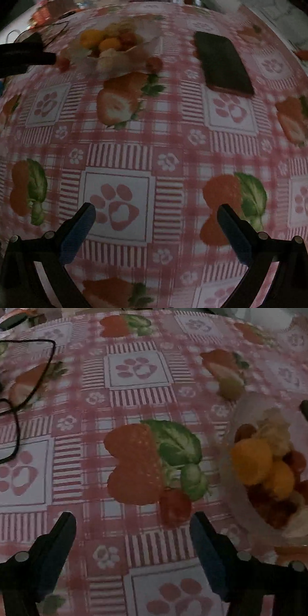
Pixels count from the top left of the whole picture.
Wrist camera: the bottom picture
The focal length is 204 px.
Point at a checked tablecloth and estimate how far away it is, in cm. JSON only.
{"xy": [137, 370], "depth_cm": 21.8}
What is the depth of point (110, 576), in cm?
12.7
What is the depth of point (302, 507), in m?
0.108
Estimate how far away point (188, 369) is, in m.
0.220
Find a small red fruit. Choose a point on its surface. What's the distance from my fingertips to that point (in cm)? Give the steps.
Where the fingertips would meet: at (131, 516), depth ≈ 13.1 cm
Small red fruit: at (175, 504), depth ≈ 14.0 cm
Ahead = object depth - fingertip depth = 14.0 - 13.1 = 0.9 cm
Right of the fingertips ≈ 3.1 cm
Down from the fingertips ≈ -0.6 cm
Distance = √(ahead² + right² + down²) = √(0.9² + 3.1² + (-0.6)²) = 3.3 cm
